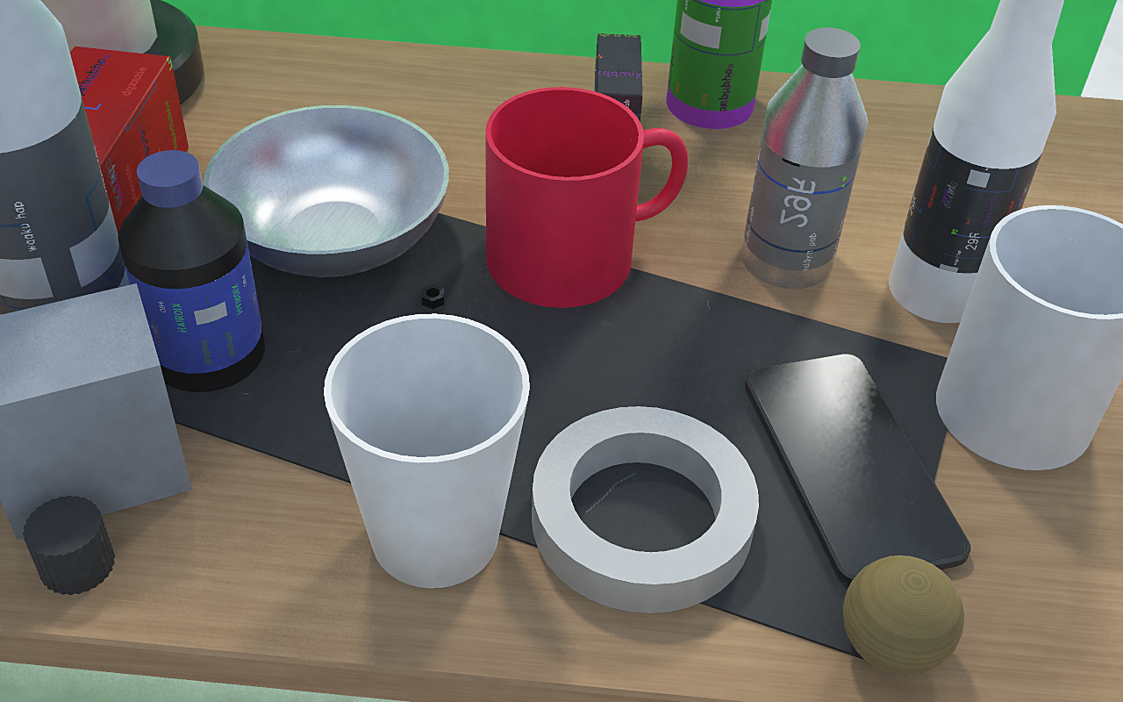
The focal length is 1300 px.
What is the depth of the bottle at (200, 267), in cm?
65.6
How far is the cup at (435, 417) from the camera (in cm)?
64.0
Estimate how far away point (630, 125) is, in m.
0.758
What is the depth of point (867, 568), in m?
0.599
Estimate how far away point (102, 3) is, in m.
0.848
